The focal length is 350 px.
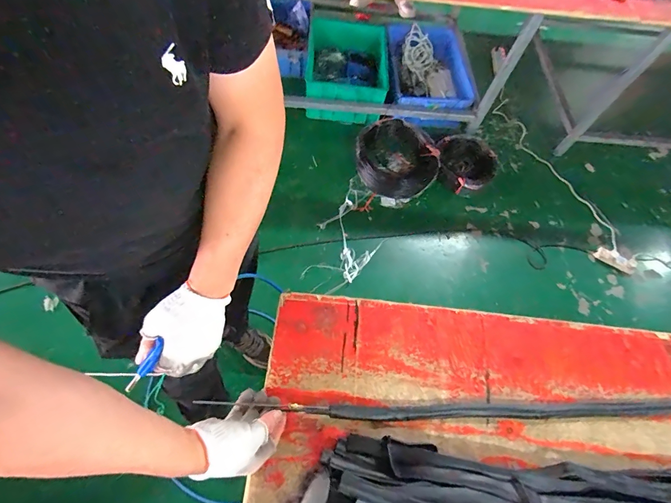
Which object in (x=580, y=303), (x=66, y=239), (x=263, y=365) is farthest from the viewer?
(x=580, y=303)

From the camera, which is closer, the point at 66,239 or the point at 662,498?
the point at 66,239

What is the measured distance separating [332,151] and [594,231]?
4.295 feet

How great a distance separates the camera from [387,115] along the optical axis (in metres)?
1.837

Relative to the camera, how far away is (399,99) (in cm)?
185.0

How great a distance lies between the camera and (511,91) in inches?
88.34

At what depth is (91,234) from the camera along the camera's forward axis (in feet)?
1.168

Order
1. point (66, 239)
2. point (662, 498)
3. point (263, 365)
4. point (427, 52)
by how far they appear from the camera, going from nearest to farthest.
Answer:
point (66, 239) < point (662, 498) < point (263, 365) < point (427, 52)

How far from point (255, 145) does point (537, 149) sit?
7.051 feet

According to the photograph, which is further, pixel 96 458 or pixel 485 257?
pixel 485 257

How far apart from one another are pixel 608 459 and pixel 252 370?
1.006 metres

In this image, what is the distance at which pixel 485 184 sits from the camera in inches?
68.65

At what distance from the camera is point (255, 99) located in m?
0.386

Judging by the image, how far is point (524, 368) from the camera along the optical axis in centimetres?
61.6

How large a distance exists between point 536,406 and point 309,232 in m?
1.132

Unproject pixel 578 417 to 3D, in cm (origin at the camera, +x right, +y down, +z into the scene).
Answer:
(41.5, 28.4, 59.5)

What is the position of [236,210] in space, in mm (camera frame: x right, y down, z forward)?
(-126, -52, 441)

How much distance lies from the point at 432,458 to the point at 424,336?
0.192m

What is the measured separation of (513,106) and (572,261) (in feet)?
3.825

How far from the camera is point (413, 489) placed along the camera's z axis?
491mm

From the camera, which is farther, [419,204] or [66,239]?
[419,204]

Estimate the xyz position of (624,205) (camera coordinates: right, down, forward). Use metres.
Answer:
(1.439, -0.227, 1.738)

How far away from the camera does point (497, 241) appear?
1631 mm
